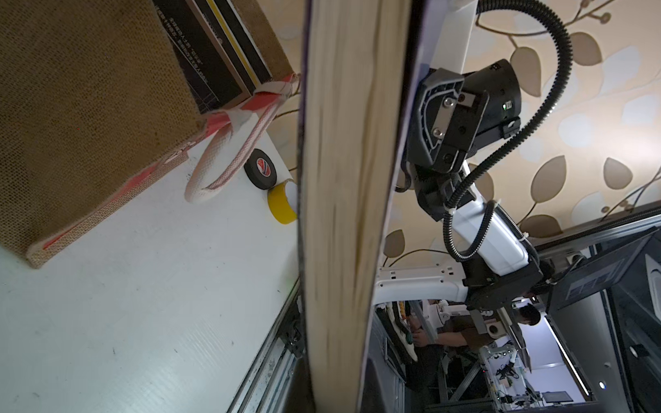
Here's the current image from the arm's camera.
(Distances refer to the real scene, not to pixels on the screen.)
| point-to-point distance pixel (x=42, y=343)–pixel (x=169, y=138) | 23 cm. |
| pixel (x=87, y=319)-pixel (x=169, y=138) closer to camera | Pixel (x=169, y=138). |
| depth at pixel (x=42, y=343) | 25 cm. |
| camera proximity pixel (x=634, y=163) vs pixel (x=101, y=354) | Pixel (x=101, y=354). |
